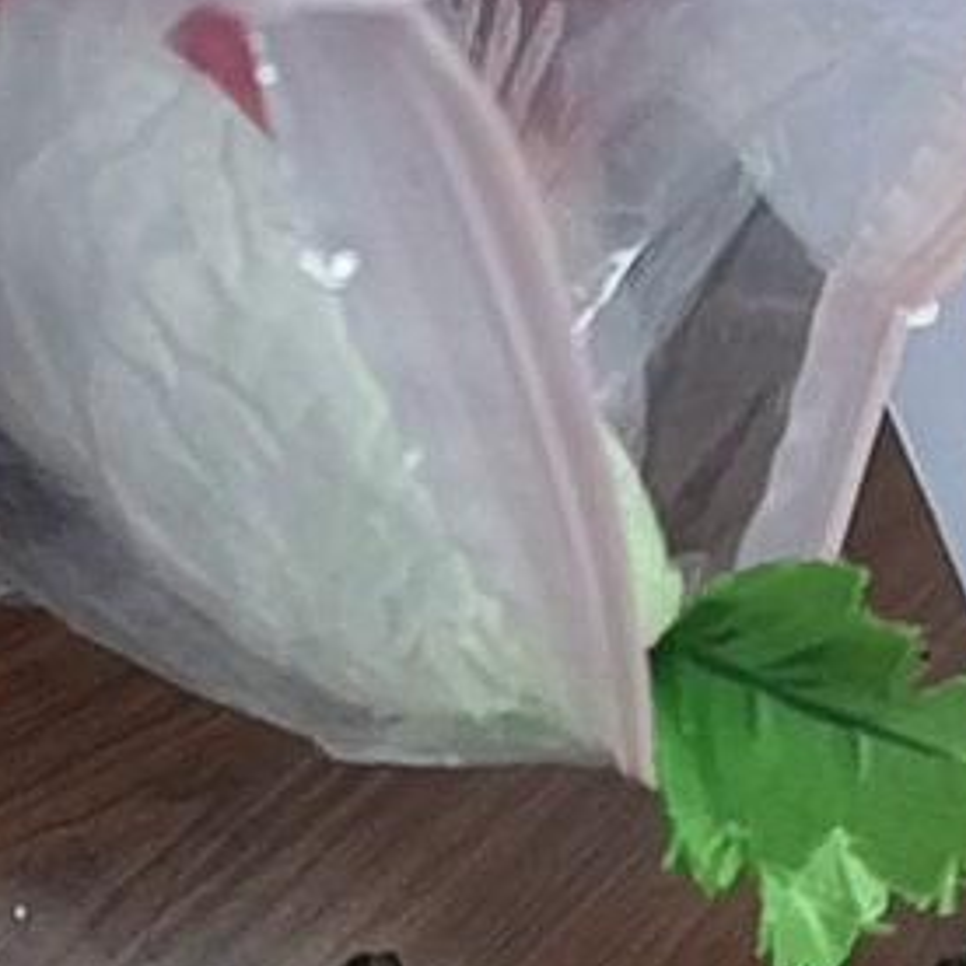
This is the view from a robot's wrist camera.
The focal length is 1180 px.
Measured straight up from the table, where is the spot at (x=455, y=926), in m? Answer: around 0.000m
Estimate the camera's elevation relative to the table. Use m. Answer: around 0.273m
